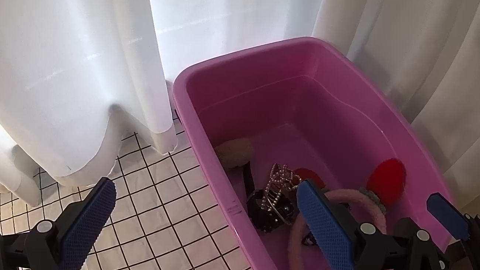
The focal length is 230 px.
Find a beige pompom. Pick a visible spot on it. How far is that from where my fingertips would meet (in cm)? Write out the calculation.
Where the fingertips would meet: at (205, 175), depth ≈ 13.1 cm
Beige pompom: at (236, 151), depth ≈ 35.7 cm
Forward = object depth − fingertip depth = 35.7 − 13.1 = 22.6 cm
Right of the fingertips ≈ 4.8 cm
Down from the fingertips ≈ 2.1 cm
Straight-line distance = √(forward² + right² + down²) = √(22.6² + 4.8² + 2.1²) = 23.2 cm
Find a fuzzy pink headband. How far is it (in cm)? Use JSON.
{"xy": [297, 253], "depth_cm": 28.2}
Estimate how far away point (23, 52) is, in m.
0.17
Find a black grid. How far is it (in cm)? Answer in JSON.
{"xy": [151, 238], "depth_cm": 31.8}
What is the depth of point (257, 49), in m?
0.29
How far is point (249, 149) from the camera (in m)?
0.36
